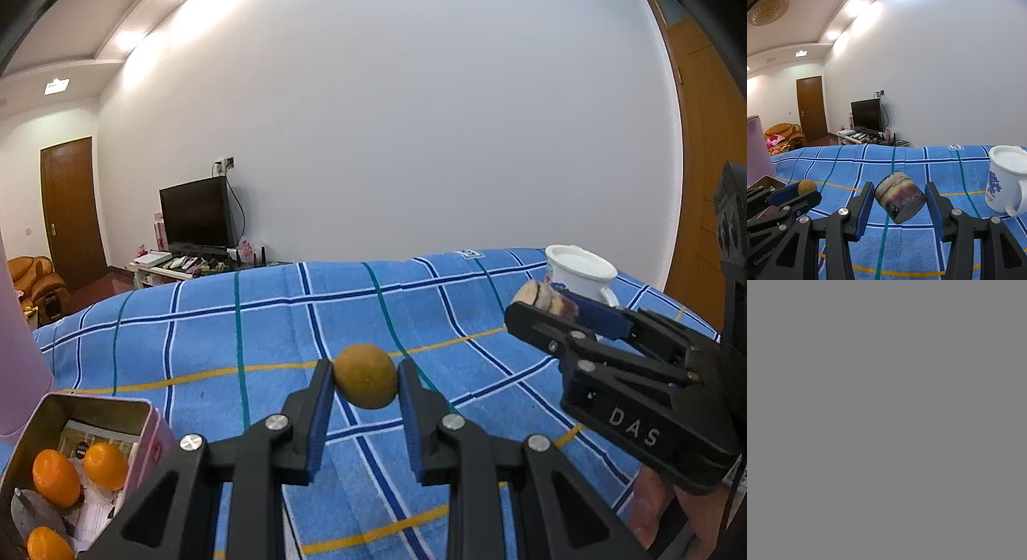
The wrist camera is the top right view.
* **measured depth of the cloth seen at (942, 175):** 26.3 centimetres.
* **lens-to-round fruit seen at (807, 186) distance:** 13.3 centimetres.
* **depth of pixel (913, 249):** 13.2 centimetres.
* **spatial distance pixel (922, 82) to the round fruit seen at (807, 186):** 137.3 centimetres.
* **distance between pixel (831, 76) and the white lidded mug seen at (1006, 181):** 395.8 centimetres.
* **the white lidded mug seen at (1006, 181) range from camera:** 13.6 centimetres.
